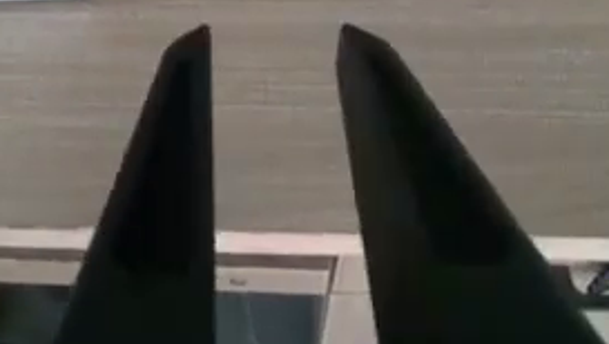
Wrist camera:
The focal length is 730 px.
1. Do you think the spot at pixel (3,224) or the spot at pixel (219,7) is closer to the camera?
the spot at pixel (3,224)
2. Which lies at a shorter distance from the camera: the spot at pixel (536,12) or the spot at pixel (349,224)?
the spot at pixel (349,224)
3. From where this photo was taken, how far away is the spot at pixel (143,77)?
38.9 cm
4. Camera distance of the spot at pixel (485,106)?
39.3 cm
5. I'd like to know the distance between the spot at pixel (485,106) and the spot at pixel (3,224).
25.4 cm
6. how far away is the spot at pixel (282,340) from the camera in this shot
104.3 cm
